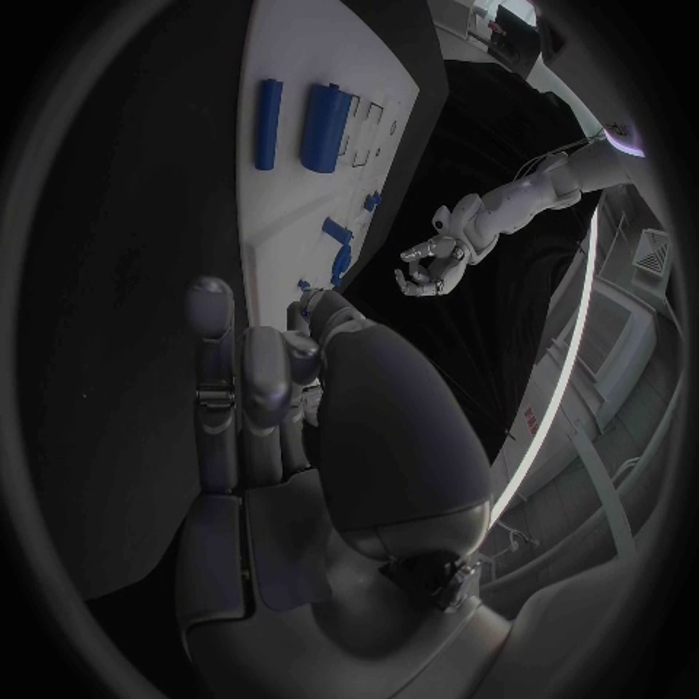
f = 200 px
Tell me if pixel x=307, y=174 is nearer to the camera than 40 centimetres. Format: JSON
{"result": true}

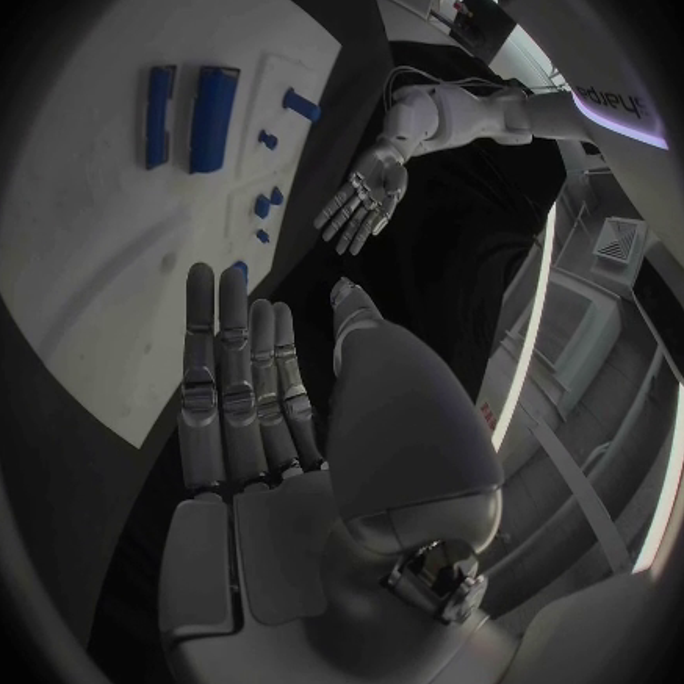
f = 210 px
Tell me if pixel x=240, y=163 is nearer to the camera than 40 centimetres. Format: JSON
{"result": true}

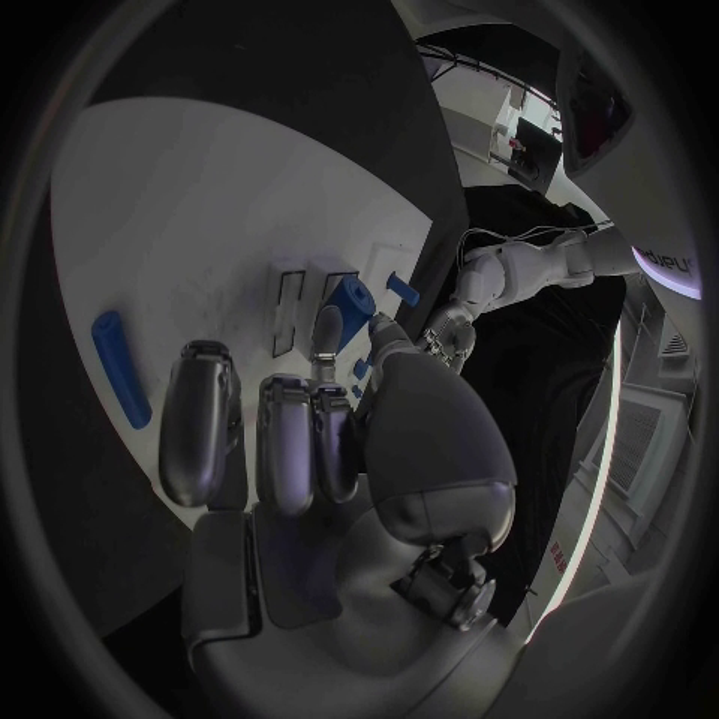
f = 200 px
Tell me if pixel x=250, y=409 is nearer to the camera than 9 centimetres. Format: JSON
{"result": false}

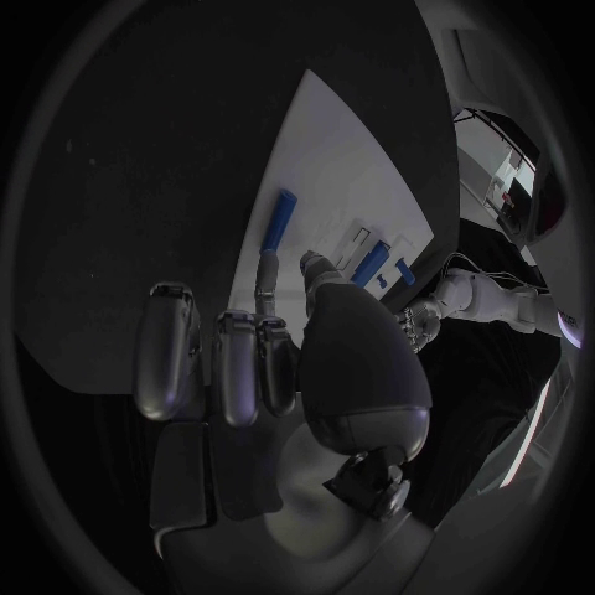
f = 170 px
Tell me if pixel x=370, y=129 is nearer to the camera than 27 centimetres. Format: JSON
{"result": true}

